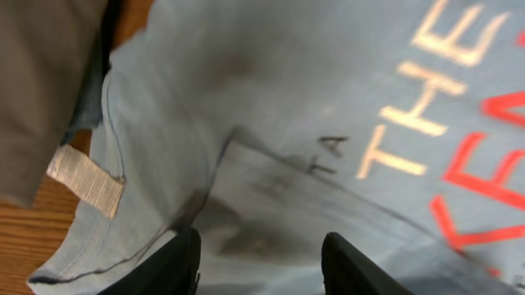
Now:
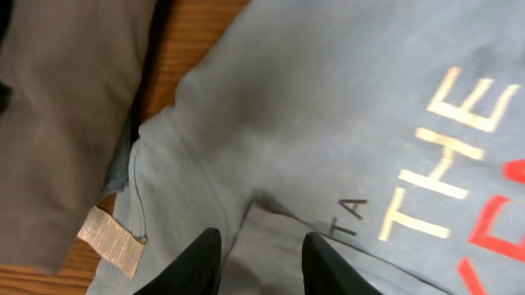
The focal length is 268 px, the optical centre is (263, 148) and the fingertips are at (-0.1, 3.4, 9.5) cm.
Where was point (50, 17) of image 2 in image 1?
out of view
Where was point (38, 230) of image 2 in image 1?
[2, 155]
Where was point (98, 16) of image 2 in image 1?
out of view
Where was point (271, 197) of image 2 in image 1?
[251, 134]
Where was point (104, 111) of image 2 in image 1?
[68, 29]
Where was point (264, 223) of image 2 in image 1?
[242, 159]
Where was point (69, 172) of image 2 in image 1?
[31, 94]
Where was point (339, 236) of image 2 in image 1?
[318, 174]
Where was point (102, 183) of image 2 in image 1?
[71, 112]
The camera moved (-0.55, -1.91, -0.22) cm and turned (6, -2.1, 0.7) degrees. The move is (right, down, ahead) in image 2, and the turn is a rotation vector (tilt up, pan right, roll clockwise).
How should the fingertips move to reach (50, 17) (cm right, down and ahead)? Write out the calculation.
In image 1: out of view, so can't triangulate
Depth ≈ 8.9 cm
Right of the camera ≈ -7.2 cm
Down from the camera ≈ -4.4 cm
From the fingertips = (right, down, depth) - fingertips = (-7.2, -4.4, 8.9) - (-0.1, 3.4, 9.5) = (-7.1, -7.8, -0.6) cm
Between the fingers? no
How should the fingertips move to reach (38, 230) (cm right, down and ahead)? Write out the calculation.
In image 1: (2, 155)
Lens distortion: small
Without the rotation = (2, 155) rotated by (-6, 2.1, -0.7) degrees = (19, 186)
Disparity in y = 186 - 230 = -44 px
Pixels from centre = 186 - 148 = 38 px
Depth = (focal length * move down - pixels from centre * move ahead) / disparity = (268 * (-1.91) - 38 * (-0.22)) / (-44) = (-511.88 - (-8.36)) / (-44) = -503.52 / (-44) = 11.4 cm
Right of the camera ≈ -9.7 cm
Down from the camera ≈ 3.6 cm
From the fingertips = (right, down, depth) - fingertips = (-9.7, 3.6, 11.4) - (-0.1, 3.4, 9.5) = (-9.6, 0.2, 1.9) cm
Between the fingers? no
